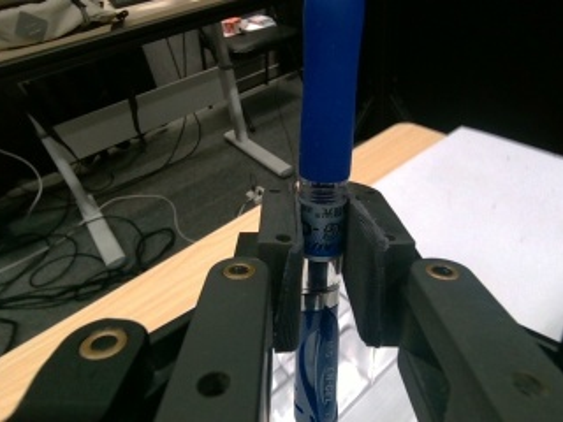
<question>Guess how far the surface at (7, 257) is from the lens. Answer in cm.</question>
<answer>144.3 centimetres, roughly.</answer>
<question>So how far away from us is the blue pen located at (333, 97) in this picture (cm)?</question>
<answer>It's 8.9 centimetres away.</answer>
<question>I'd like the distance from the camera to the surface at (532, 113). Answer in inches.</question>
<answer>That's 38.9 inches.</answer>
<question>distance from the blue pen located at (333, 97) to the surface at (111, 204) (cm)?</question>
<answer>Approximately 169.1 centimetres.</answer>
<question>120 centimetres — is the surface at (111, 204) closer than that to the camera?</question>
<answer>No.</answer>
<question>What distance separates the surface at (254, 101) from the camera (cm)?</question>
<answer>Looks like 223.3 centimetres.</answer>
